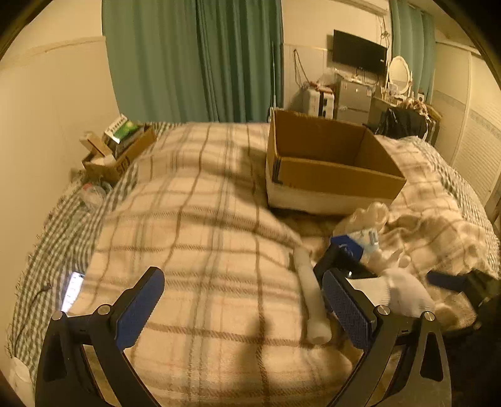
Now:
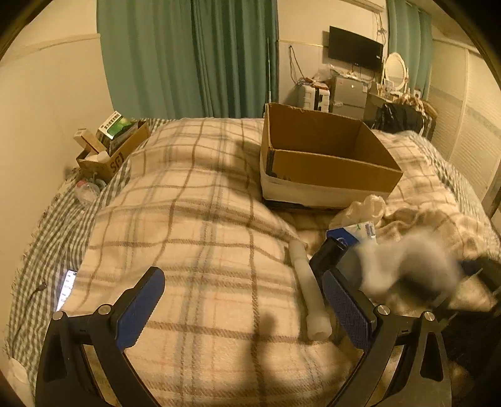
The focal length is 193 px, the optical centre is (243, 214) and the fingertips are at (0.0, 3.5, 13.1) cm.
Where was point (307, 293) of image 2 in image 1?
[309, 298]
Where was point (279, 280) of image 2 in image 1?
[283, 285]
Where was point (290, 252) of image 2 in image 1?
[294, 258]
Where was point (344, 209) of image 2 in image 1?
[348, 216]
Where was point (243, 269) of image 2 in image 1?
[249, 275]
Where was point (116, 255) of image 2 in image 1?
[123, 259]
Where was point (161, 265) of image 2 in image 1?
[169, 270]
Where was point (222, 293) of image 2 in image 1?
[229, 298]
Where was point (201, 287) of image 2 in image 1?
[208, 292]
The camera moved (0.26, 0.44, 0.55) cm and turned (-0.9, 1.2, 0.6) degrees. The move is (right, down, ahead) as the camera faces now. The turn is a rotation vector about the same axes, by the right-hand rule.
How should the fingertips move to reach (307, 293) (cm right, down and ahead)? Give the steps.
Match in image 1: (309, 298)
Lens distortion: too large to triangulate
Estimated depth ≈ 15.9 cm
Right of the camera ≈ 5.9 cm
Down from the camera ≈ 7.2 cm
Offset = (right, down, depth) − fingertips = (5.9, 7.2, 15.9) − (0.0, 3.5, 13.1) = (5.9, 3.7, 2.8) cm
Would closing now pinch that exact spot? no
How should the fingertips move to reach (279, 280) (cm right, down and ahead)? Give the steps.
Match in image 1: (283, 285)
Lens distortion: small
Without the rotation = (283, 285) rotated by (0.9, -1.2, -0.6) degrees = (279, 281)
Shift in y = 281 − 280 = 1 px, too small to triangulate
Estimated depth ≈ 16.9 cm
Right of the camera ≈ 3.3 cm
Down from the camera ≈ 6.1 cm
Offset = (right, down, depth) − fingertips = (3.3, 6.1, 16.9) − (0.0, 3.5, 13.1) = (3.3, 2.6, 3.8) cm
Would closing now pinch that exact spot? no
